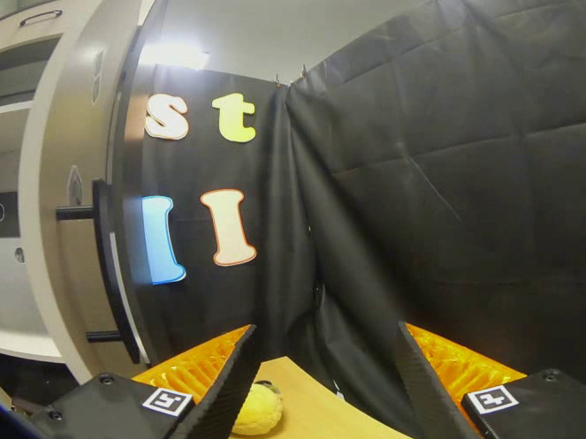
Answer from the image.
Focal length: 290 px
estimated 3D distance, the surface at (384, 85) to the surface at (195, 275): 96.5 cm.
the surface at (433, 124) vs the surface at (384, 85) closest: The surface at (433, 124).
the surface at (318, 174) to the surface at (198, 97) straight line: 64.7 cm.
